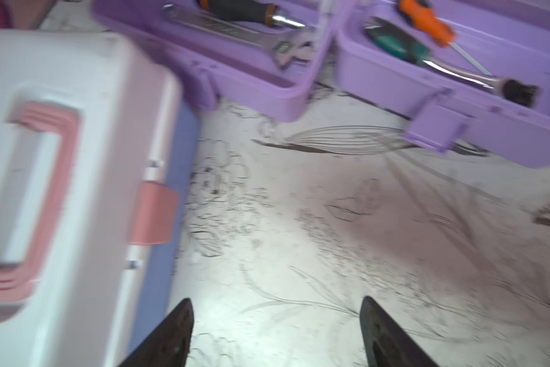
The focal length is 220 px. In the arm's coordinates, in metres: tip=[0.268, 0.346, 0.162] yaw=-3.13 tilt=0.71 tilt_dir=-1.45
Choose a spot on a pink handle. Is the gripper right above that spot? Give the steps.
Pink handle: pixel (39, 114)
Where the gripper would land: (290, 271)
Offset right in the image ≈ -0.181 m
Offset up in the image ≈ 0.114 m
Image right, in the arm's axes = (cos(yaw), sin(yaw)) = (cos(-3.13), sin(-3.13)) = (-1.000, -0.012)
Image up, in the arm's axes = (-sin(yaw), cos(yaw)) = (0.012, -1.000)
Move = offset right × image right + offset up × image up = -0.181 × (-1.000, -0.012) + 0.114 × (0.012, -1.000) = (0.182, -0.112) m
Goal = tip + move = (0.268, 0.346) + (0.182, -0.112) = (0.450, 0.234) m
Distance to move = √(0.182² + (-0.112)²) = 0.214 m
Lined up (within 0.02 m)? 0.214 ≥ 0.02, so no
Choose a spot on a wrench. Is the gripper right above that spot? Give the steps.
Wrench: pixel (288, 45)
Where the gripper would land: (290, 271)
Offset right in the image ≈ 0.002 m
Offset up in the image ≈ 0.264 m
Image right, in the arm's axes = (cos(yaw), sin(yaw)) = (cos(-3.13), sin(-3.13)) = (-1.000, -0.012)
Image up, in the arm's axes = (-sin(yaw), cos(yaw)) = (0.012, -1.000)
Move = offset right × image right + offset up × image up = 0.002 × (-1.000, -0.012) + 0.264 × (0.012, -1.000) = (0.001, -0.264) m
Goal = tip + move = (0.268, 0.346) + (0.001, -0.264) = (0.269, 0.082) m
Distance to move = √(0.001² + (-0.264)²) = 0.264 m
Lined up (within 0.02 m)? 0.264 ≥ 0.02, so no
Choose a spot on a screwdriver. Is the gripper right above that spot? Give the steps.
Screwdriver: pixel (429, 24)
Where the gripper would land: (290, 271)
Offset right in the image ≈ 0.175 m
Offset up in the image ≈ 0.273 m
Image right, in the arm's axes = (cos(yaw), sin(yaw)) = (cos(-3.13), sin(-3.13)) = (-1.000, -0.012)
Image up, in the arm's axes = (-sin(yaw), cos(yaw)) = (0.012, -1.000)
Move = offset right × image right + offset up × image up = 0.175 × (-1.000, -0.012) + 0.273 × (0.012, -1.000) = (-0.172, -0.275) m
Goal = tip + move = (0.268, 0.346) + (-0.172, -0.275) = (0.096, 0.071) m
Distance to move = √((-0.172)² + (-0.275)²) = 0.324 m
Lined up (within 0.02 m)? 0.324 ≥ 0.02, so no
